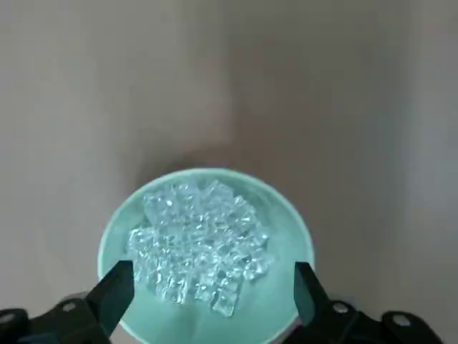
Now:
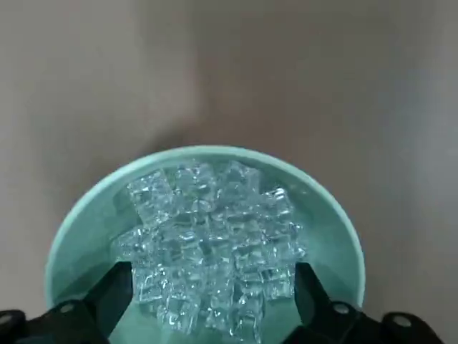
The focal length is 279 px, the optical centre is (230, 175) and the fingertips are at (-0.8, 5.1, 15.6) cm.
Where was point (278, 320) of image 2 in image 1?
[253, 297]
